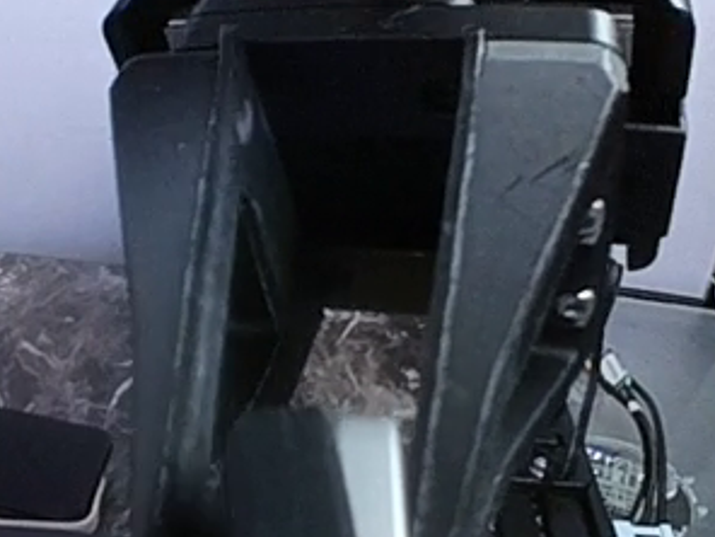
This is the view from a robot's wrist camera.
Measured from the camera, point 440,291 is 0.10 m away.
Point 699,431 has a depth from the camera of 0.56 m.
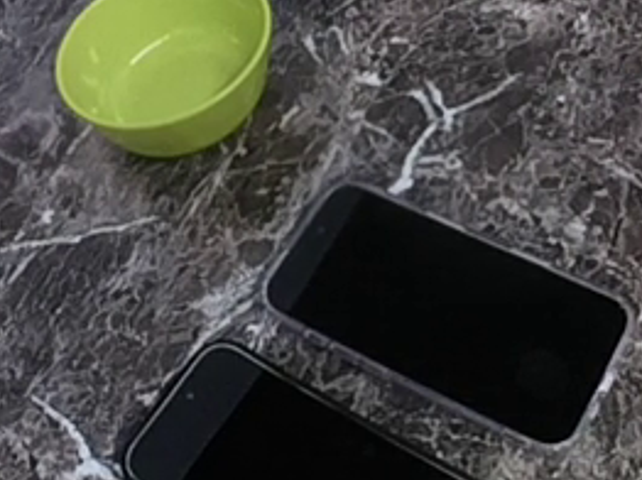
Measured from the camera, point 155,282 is 0.39 m away.
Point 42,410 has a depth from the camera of 0.37 m.
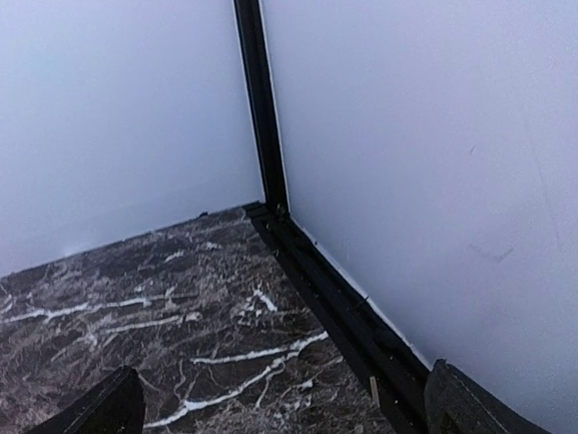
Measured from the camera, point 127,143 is 0.46 m away.
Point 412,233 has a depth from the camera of 0.26 m.
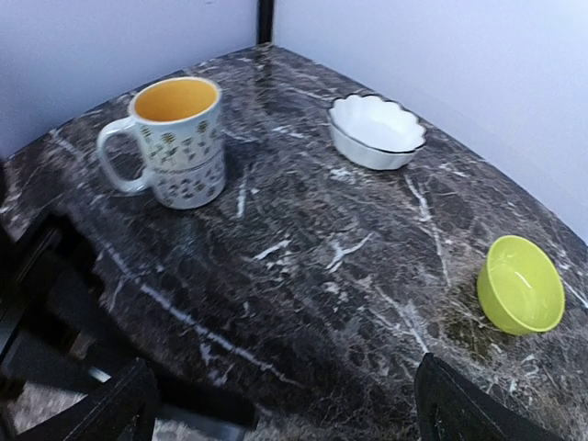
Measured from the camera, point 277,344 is 0.26 m away.
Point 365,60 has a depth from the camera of 0.56 m.
